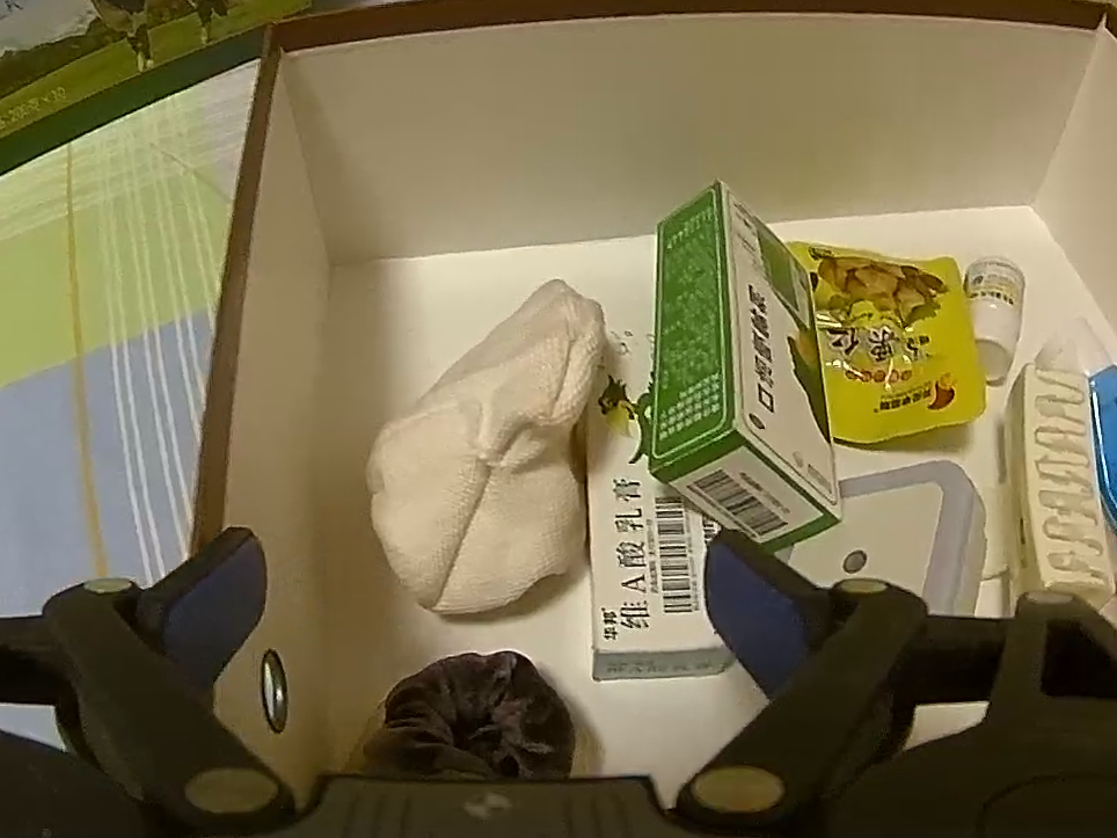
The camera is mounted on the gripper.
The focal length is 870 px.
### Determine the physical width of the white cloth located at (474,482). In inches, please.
3 inches

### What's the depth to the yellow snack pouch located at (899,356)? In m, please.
0.30 meters

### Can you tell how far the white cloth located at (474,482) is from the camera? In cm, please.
23 centimeters

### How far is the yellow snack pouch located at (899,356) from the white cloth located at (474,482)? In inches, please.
7 inches

